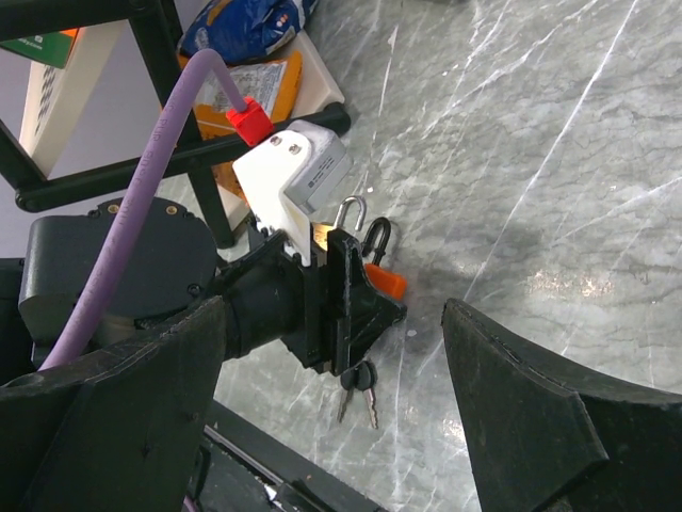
Right now, the key seen at x=366, y=370 is 21.7cm from the gripper tips.
